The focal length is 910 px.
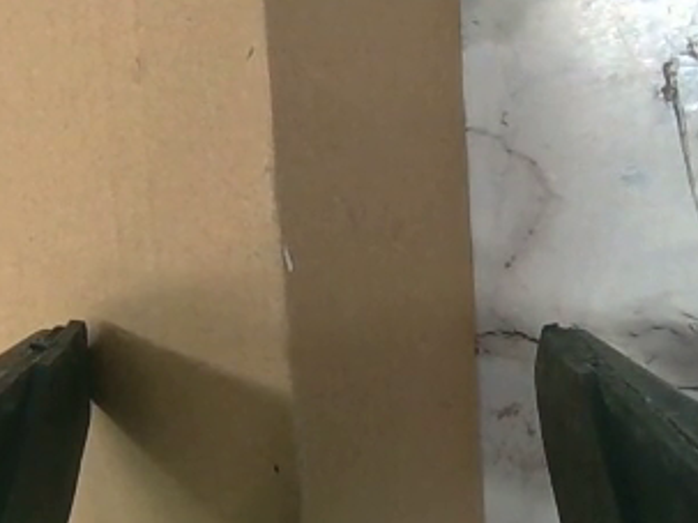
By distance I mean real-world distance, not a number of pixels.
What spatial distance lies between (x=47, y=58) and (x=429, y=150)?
0.219 ft

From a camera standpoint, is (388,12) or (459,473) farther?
(459,473)

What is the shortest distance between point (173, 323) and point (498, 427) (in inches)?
2.98

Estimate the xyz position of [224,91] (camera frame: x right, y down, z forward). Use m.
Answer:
(-0.017, -0.024, 0.126)

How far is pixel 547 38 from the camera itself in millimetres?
165

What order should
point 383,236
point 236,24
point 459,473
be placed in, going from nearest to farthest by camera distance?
point 236,24 → point 383,236 → point 459,473

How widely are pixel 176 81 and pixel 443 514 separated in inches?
3.65

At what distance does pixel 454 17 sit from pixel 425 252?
4.7cm

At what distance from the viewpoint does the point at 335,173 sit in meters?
0.14

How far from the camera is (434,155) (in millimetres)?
164

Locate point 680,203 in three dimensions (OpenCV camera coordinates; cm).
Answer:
(5.8, -1.0, 15.6)

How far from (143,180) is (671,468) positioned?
85 mm

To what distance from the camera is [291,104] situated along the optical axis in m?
0.13

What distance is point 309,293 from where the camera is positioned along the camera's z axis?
131mm

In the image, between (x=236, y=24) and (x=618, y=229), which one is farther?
(x=618, y=229)

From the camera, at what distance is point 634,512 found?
103 millimetres

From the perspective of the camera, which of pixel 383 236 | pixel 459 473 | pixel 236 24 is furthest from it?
pixel 459 473

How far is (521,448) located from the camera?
0.18m

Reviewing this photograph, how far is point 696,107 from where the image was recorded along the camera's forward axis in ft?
0.50

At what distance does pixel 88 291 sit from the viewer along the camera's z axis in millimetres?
147

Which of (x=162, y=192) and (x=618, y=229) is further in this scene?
(x=618, y=229)

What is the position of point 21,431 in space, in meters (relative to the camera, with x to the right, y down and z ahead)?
(-0.042, 0.022, 0.117)

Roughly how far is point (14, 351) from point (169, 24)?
53 millimetres
